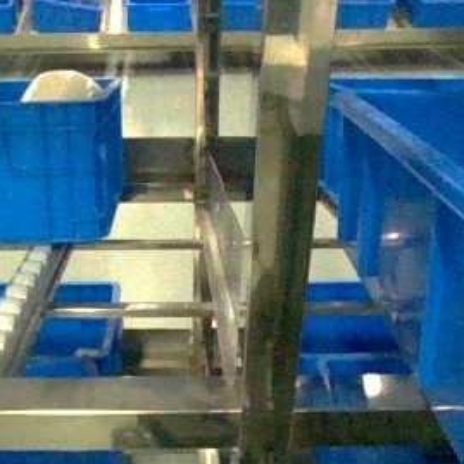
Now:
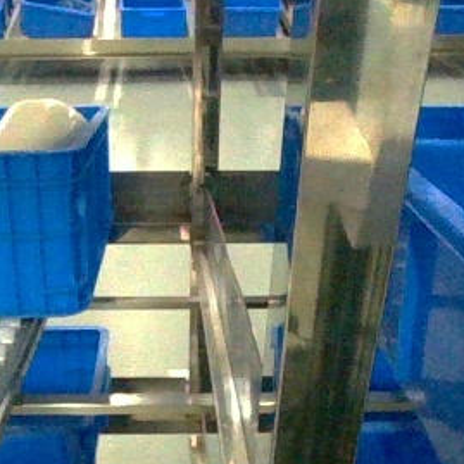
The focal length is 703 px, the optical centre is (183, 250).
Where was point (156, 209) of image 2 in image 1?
[163, 171]
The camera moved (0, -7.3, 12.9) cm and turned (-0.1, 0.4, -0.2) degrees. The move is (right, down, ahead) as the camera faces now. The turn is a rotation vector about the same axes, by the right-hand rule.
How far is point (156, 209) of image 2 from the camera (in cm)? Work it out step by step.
Match in image 1: (163, 171)
Lens distortion: small
Corrected for the turn = (163, 171) rotated by (0.1, -0.4, 0.2) degrees = (158, 170)
Parallax in y = 170 − 209 = -39 px
Pixels from centre = 170 − 250 = -80 px
Depth = (focal length × move down − pixels from centre × move ahead) ÷ parallax = (703 × (-7.3) − (-80) × 12.9) ÷ (-39) = (-5131.9 − (-1032)) ÷ (-39) = -4099.9 ÷ (-39) = 105.1 cm
